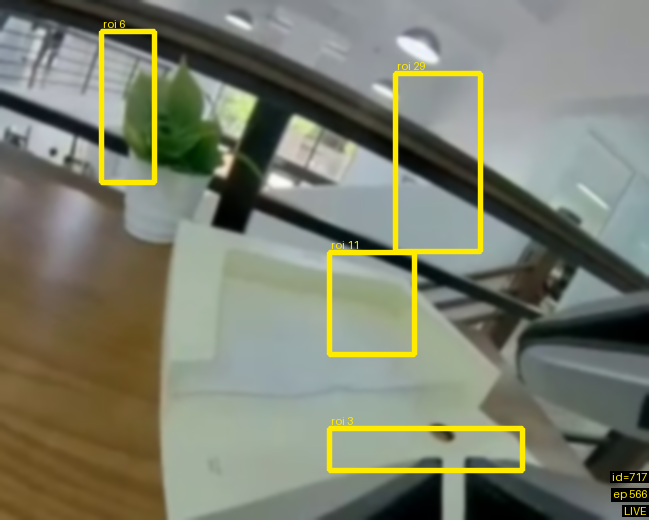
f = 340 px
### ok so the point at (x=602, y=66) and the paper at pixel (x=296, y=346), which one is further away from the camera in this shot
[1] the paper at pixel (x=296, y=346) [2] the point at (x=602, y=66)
[2]

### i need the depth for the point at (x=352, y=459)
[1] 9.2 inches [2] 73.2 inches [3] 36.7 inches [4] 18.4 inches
[1]

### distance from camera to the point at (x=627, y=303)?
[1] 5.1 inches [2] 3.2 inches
[1]

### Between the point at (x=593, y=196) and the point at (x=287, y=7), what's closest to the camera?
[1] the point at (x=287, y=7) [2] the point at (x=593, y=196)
[2]

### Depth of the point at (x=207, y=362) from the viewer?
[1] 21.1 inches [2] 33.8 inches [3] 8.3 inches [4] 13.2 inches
[3]

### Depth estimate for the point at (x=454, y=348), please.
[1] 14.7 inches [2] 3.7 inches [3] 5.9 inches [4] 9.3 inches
[1]

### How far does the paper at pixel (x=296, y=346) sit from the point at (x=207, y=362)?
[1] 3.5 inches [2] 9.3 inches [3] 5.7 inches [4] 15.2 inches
[3]

